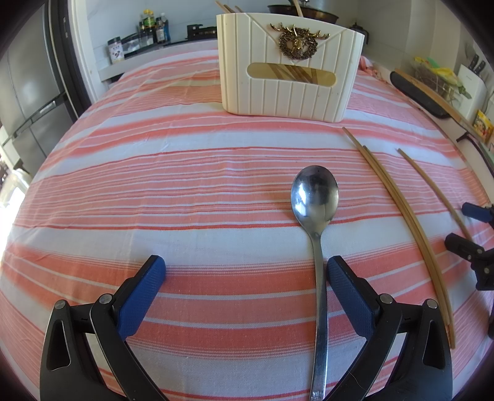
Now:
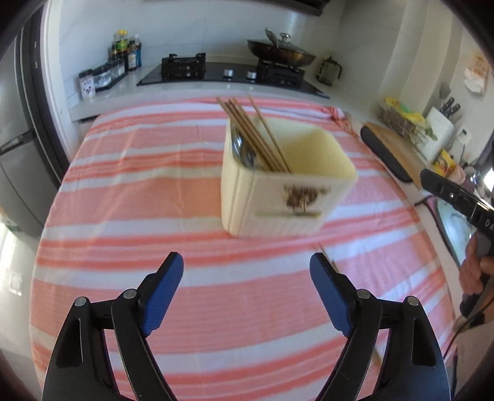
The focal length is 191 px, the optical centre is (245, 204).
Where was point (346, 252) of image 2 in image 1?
[382, 146]
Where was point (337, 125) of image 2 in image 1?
[365, 72]
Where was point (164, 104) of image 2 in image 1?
[187, 53]
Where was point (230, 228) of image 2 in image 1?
[228, 101]
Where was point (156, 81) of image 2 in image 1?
[181, 41]
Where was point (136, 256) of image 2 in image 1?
[123, 135]
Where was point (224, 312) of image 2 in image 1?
[196, 176]
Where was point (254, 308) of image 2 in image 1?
[241, 175]
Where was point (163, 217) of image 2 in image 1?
[163, 107]
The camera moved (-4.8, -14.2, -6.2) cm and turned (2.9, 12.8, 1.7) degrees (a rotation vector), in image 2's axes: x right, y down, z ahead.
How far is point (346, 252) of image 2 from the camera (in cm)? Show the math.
Match in image 1: (382, 146)
Lens distortion: too large to triangulate
Depth: about 27.7 cm
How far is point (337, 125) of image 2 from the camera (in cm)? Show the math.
Match in image 1: (365, 72)
Lens distortion: too large to triangulate
Depth: about 59.3 cm
